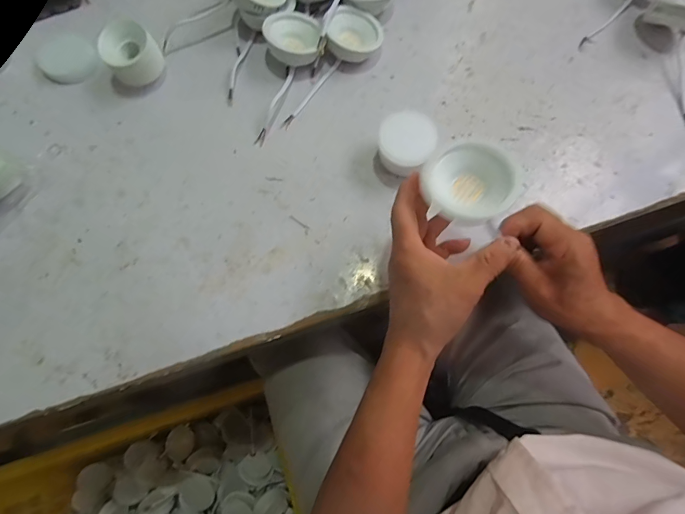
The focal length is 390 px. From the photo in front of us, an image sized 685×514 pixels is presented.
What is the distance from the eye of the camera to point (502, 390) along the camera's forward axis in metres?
0.480

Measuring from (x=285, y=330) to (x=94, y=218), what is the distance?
0.239m

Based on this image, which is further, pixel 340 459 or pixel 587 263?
pixel 587 263

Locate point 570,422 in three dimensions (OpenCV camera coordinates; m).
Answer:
(0.256, 0.185, 0.442)

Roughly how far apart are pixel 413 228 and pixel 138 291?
0.936ft

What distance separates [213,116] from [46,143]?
19.1 centimetres

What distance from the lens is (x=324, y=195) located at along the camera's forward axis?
0.427 metres

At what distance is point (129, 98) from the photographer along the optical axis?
0.463 meters

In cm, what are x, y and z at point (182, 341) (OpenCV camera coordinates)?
(-15.6, 8.2, 38.5)

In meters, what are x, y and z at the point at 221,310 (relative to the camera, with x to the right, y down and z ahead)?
(-0.120, 0.054, 0.394)

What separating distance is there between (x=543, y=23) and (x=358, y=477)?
0.552 m

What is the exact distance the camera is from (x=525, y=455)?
0.969 feet

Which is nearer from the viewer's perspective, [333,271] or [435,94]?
[333,271]

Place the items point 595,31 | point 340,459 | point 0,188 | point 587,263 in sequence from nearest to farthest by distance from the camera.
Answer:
point 340,459 < point 587,263 < point 0,188 < point 595,31

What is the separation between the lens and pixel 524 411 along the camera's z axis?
45.7 cm

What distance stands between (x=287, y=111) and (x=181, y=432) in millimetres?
775

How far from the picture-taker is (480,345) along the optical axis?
1.782ft

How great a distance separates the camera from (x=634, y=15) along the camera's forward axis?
495mm

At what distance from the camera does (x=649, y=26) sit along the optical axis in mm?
479

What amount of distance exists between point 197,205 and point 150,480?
0.734 m

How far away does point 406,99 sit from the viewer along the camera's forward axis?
46.1cm

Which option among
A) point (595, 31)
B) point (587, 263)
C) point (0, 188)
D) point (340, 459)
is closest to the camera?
point (340, 459)

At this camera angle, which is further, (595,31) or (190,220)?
(595,31)
